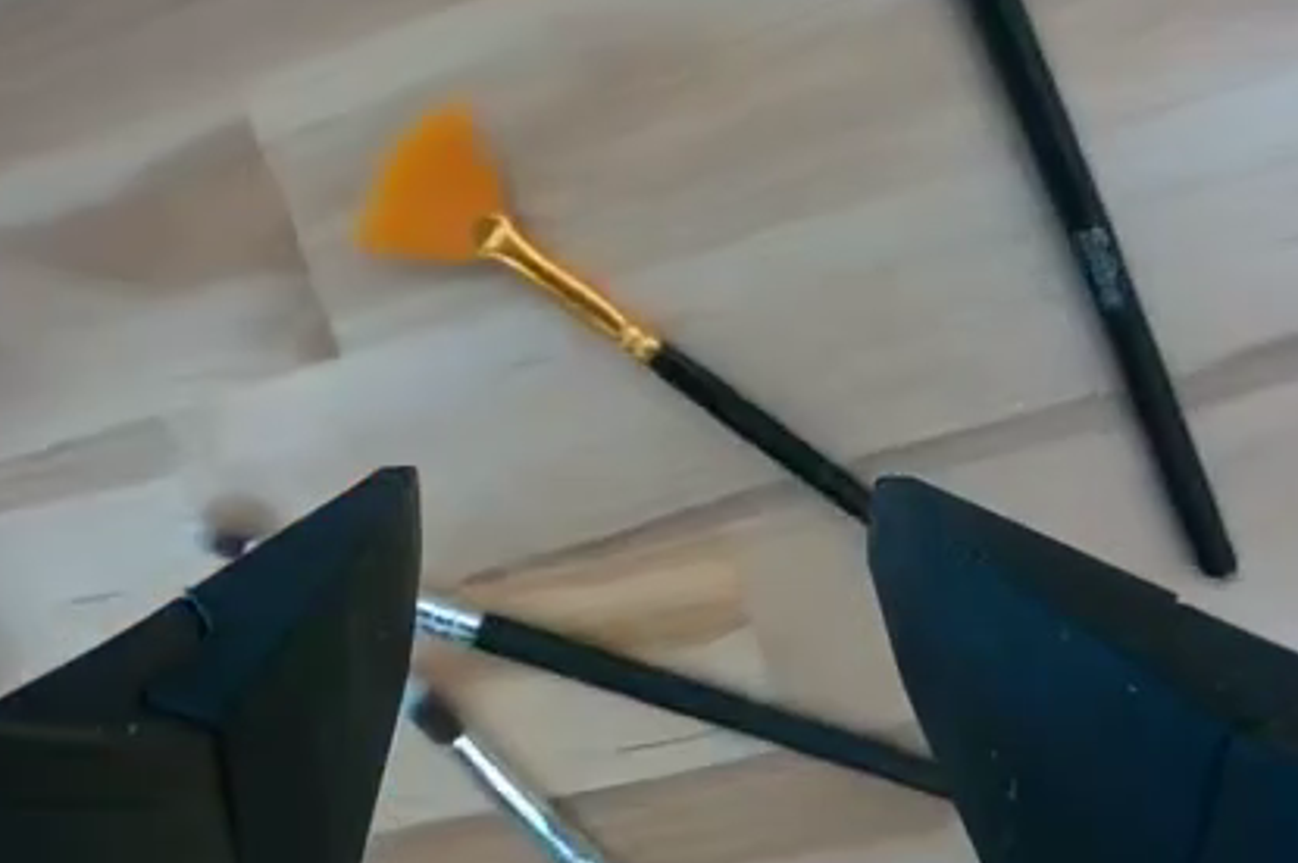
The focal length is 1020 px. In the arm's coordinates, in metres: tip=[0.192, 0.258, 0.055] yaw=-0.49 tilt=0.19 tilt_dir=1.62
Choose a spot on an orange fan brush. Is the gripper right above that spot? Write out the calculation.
Orange fan brush: pixel (639, 342)
Going straight down, the gripper lands at: (652, 411)
Error right in the image ≈ -0.003 m
Error up in the image ≈ 0.011 m
Image right, in the arm's axes = (cos(yaw), sin(yaw)) = (cos(-0.49), sin(-0.49)) = (0.882, -0.471)
Image up, in the arm's axes = (-sin(yaw), cos(yaw)) = (0.471, 0.882)
Move = error right × image right + error up × image up = -0.003 × (0.882, -0.471) + 0.011 × (0.471, 0.882) = (0.003, 0.011) m
New position = tip + move = (0.192, 0.258) + (0.003, 0.011) = (0.195, 0.269) m
Distance to move = √(0.003² + 0.011²) = 0.011 m
Lined up (within 0.02 m)? 0.011 < 0.02, so yes
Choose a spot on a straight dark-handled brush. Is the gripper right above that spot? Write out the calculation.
Straight dark-handled brush: pixel (1061, 173)
Going straight down, the gripper lands at: (652, 411)
Error right in the image ≈ 0.054 m
Error up in the image ≈ 0.035 m
Image right, in the arm's axes = (cos(yaw), sin(yaw)) = (cos(-0.49), sin(-0.49)) = (0.882, -0.471)
Image up, in the arm's axes = (-sin(yaw), cos(yaw)) = (0.471, 0.882)
Move = error right × image right + error up × image up = 0.054 × (0.882, -0.471) + 0.035 × (0.471, 0.882) = (0.064, 0.005) m
New position = tip + move = (0.192, 0.258) + (0.064, 0.005) = (0.256, 0.263) m
Distance to move = √(0.064² + 0.005²) = 0.064 m
Lined up (within 0.02 m)? 0.064 ≥ 0.02, so no
